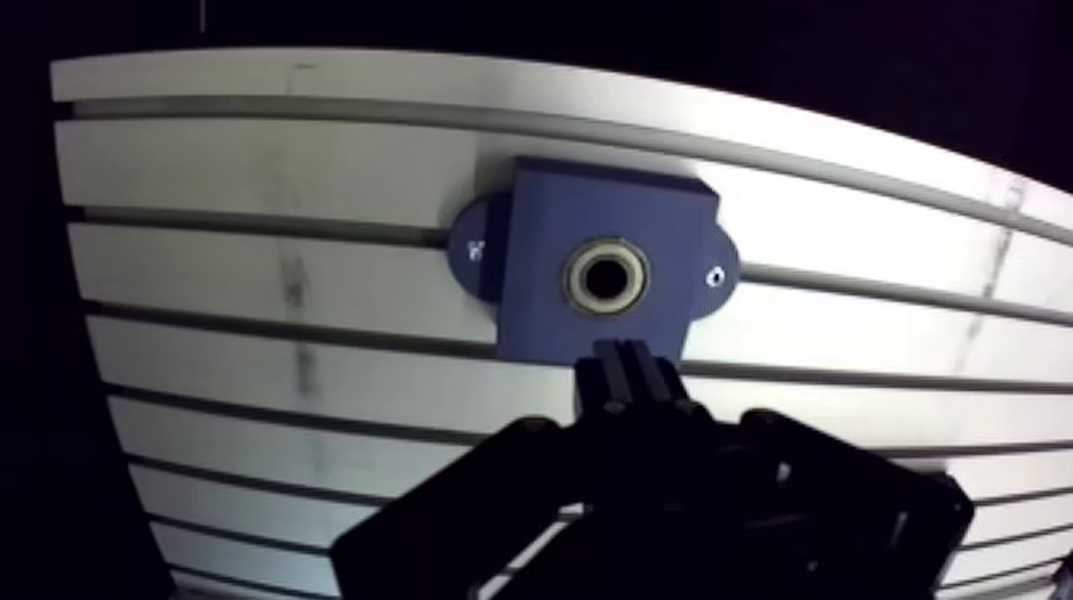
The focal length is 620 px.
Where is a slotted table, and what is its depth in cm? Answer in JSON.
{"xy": [240, 192], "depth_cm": 23.3}
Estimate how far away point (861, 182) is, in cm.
23.8
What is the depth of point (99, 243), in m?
0.241
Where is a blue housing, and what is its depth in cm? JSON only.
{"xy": [543, 240], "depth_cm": 21.9}
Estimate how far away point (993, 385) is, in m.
0.289
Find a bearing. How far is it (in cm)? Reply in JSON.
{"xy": [607, 276], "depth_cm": 22.6}
